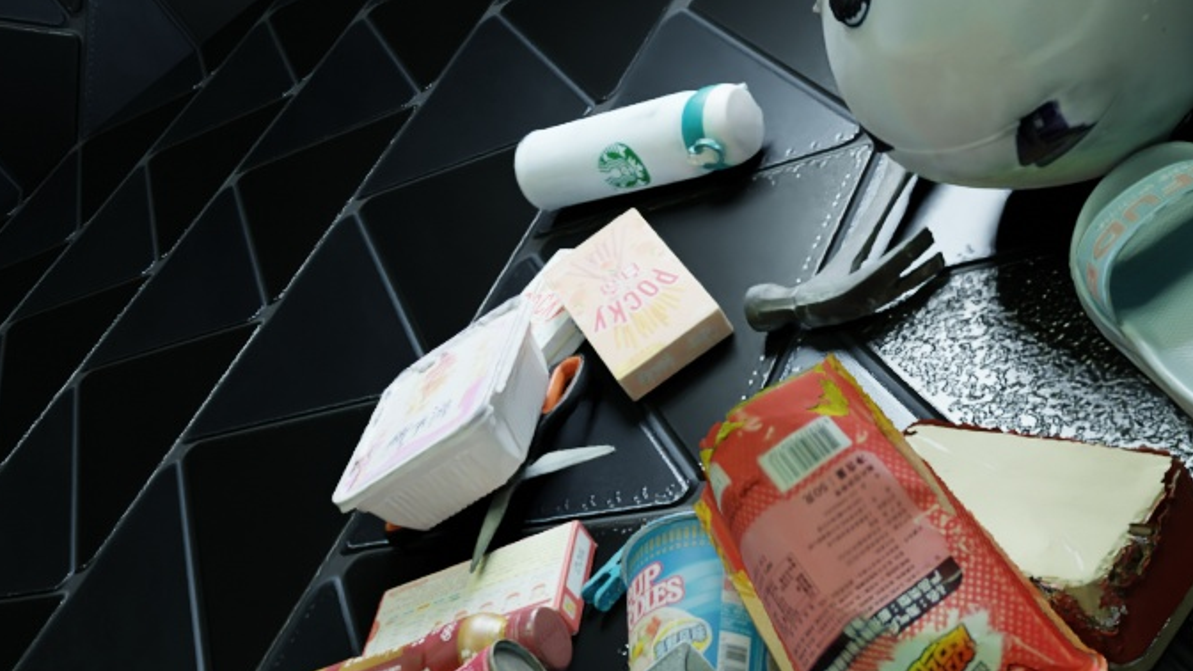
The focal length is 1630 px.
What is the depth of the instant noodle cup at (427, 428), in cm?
109.3
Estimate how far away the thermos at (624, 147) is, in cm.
129.7
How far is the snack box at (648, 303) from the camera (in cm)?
114.0
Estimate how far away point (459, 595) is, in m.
1.00
